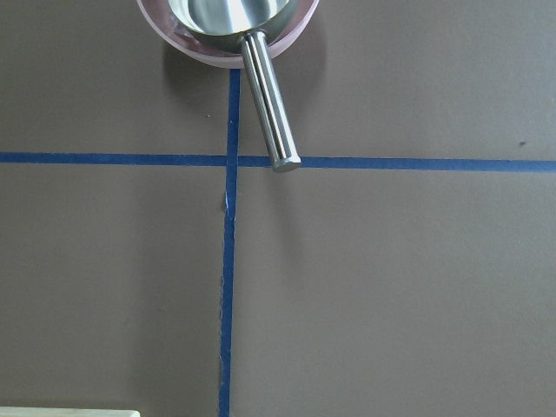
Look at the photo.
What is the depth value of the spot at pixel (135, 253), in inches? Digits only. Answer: 14.5
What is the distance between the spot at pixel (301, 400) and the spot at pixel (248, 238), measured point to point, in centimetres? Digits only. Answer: 15.1
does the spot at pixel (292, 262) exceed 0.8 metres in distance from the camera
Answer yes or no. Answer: No.
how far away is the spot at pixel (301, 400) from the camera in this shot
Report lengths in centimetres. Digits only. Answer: 35.6
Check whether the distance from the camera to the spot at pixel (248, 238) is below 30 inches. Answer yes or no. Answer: Yes.
